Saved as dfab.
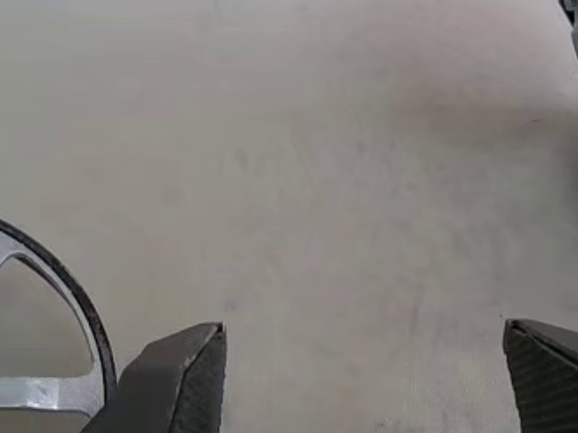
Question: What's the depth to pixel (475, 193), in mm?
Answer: Along the camera's viewing axis, pixel (475, 193) is 209 millimetres out.

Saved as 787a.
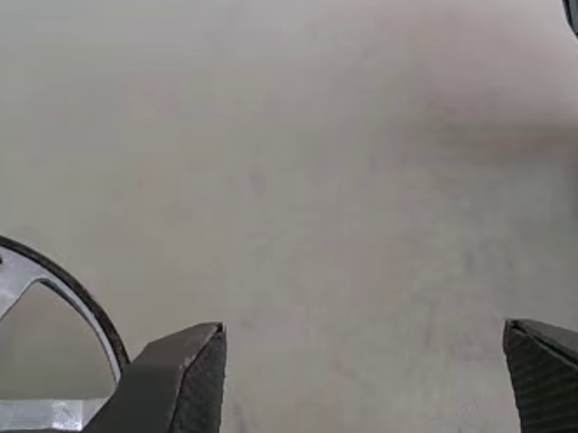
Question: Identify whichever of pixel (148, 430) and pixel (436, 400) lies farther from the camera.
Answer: Of pixel (148, 430) and pixel (436, 400), the one farther from the camera is pixel (436, 400).

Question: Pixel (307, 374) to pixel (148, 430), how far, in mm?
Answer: As the crow flies, pixel (307, 374) to pixel (148, 430) is 99 millimetres.

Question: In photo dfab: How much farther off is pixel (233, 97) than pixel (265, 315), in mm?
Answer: The front-to-back separation from pixel (265, 315) back to pixel (233, 97) is 52 millimetres.

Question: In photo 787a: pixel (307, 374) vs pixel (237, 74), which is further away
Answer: Between pixel (237, 74) and pixel (307, 374), the one that lies farther from the camera is pixel (237, 74).

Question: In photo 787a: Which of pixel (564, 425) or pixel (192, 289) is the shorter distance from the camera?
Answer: In the comparison between pixel (564, 425) and pixel (192, 289), the closer to the camera is pixel (564, 425).

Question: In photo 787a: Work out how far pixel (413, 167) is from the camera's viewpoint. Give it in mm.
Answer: Pixel (413, 167) lies at roughly 219 millimetres from the camera.

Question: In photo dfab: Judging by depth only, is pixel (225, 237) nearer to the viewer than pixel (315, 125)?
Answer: yes

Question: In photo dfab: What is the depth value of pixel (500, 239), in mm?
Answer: Pixel (500, 239) appears at a camera distance of 198 millimetres.

